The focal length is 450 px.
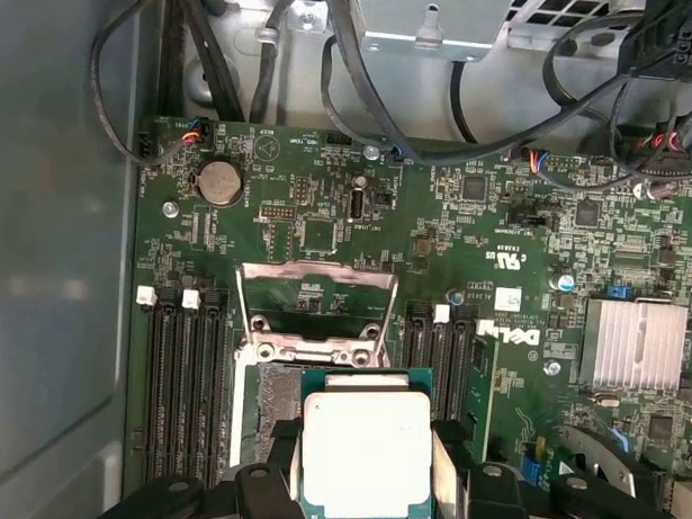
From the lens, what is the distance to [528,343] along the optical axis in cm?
22.5

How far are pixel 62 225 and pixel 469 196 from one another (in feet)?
0.580

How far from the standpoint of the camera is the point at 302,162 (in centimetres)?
21.8

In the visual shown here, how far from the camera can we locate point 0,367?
5.29 inches

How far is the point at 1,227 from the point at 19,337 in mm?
37

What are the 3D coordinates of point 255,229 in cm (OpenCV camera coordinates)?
(-4.4, -1.5, 21.8)

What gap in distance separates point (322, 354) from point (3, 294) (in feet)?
0.420

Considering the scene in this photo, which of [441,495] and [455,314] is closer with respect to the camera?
[441,495]

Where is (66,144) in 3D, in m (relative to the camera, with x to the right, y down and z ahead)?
(-0.101, -0.042, 0.160)

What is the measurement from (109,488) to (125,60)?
0.205 metres

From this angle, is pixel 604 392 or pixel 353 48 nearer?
pixel 353 48

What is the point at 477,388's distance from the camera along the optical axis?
0.674 ft

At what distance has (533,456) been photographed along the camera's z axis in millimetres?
223

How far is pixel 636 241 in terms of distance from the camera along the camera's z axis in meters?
0.225

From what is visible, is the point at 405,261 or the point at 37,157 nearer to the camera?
the point at 37,157

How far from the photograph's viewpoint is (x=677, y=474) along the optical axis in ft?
0.758

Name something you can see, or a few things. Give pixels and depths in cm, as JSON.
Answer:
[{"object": "finned heatsink", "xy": [638, 343], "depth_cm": 21.6}, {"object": "open socket", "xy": [278, 411], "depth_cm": 21.9}, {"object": "cpu", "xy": [366, 450], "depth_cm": 14.2}]

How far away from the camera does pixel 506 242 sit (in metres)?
0.223
